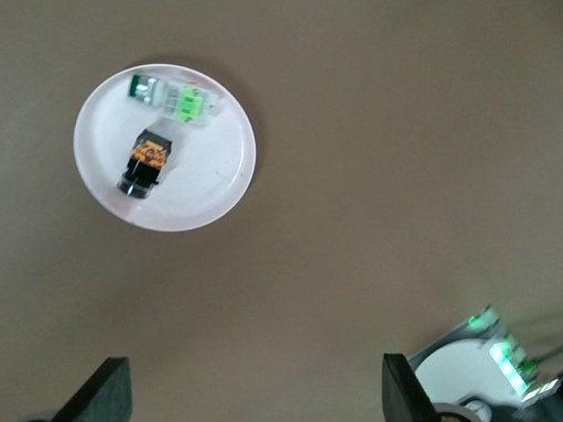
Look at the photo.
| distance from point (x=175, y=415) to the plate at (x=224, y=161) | 42 centimetres |
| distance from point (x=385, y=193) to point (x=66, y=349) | 47 centimetres |
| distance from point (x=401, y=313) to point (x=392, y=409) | 51 centimetres |
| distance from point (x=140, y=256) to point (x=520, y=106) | 49 centimetres |
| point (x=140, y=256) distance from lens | 52 centimetres |
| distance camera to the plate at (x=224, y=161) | 48 centimetres |
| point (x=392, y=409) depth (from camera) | 13 centimetres |
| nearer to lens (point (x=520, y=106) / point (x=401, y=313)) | point (x=520, y=106) |
